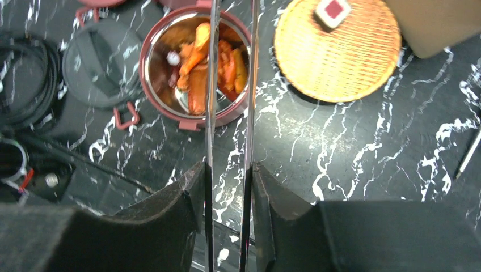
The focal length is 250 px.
Seen through the back of a slide of this image, which side holds the round woven orange-tan plate at (338, 62), right or left? Left.
Suppose you stand behind the camera facing the same way. Which shoulder, right or left, is the round woven orange-tan plate at (338, 62) farther from? Left.
If a right-to-left scan line sweeps across the photo, does it pass the gripper after or before the lid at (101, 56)? Before.
If this image were displayed normally, would the lid show up on the right or left half? Left.
